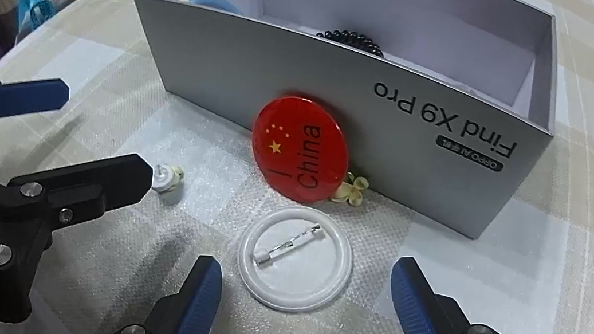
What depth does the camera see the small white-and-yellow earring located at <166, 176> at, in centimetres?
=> 14.0cm or so.
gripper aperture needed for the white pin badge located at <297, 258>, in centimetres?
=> 4.2cm, roughly.
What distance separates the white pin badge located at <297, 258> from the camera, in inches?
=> Somewhere near 5.0in.
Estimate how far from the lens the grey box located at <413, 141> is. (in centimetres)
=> It's 11.3cm away.
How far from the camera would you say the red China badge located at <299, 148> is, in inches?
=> Approximately 5.1in.
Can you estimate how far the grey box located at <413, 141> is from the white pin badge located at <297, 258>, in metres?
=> About 0.059m, straight-line.
